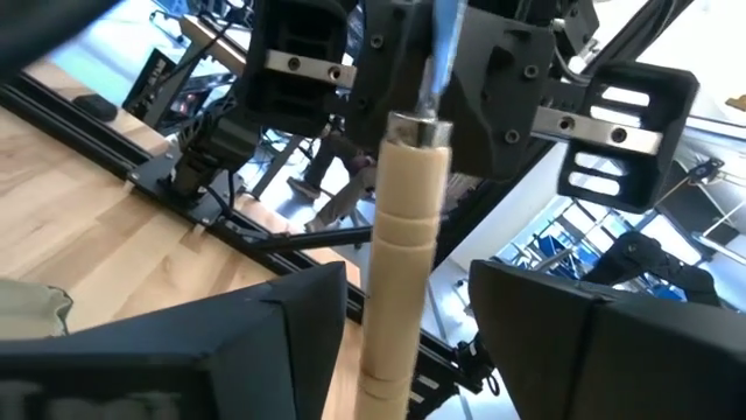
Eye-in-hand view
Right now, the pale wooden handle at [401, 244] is 2.2 centimetres from the gripper tips.
